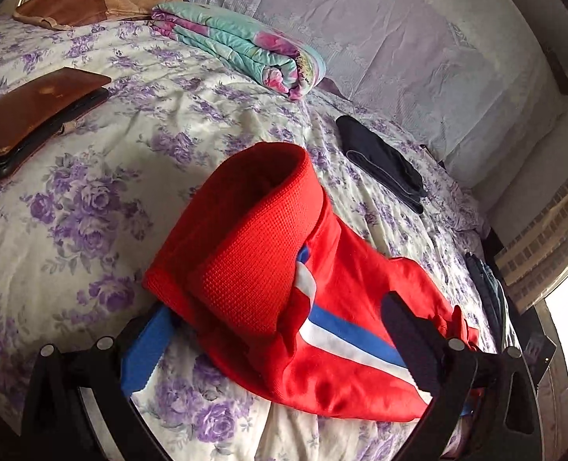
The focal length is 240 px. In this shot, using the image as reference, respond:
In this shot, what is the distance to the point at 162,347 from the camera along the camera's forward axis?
0.080 meters

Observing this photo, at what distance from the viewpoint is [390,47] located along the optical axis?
61.5cm

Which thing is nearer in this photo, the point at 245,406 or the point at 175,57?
the point at 245,406

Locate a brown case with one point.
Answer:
[30,123]

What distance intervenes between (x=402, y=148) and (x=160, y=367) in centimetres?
87.7

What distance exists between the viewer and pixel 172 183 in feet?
0.460

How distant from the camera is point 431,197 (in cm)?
74.9

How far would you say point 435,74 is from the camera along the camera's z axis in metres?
0.623

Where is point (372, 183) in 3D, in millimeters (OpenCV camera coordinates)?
(171, -91, 436)

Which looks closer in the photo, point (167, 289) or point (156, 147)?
point (167, 289)

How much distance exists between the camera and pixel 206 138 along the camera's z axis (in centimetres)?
19.8

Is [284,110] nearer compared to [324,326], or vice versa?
[324,326]

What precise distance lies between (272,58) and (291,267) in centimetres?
47.8

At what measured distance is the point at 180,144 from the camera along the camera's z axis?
0.561 feet

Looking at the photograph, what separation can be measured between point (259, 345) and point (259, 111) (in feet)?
1.006

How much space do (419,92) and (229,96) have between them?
30.39 inches

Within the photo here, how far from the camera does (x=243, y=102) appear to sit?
0.299 meters

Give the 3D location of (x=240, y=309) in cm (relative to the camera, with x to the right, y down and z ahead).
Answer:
(-1.5, 2.8, 8.1)
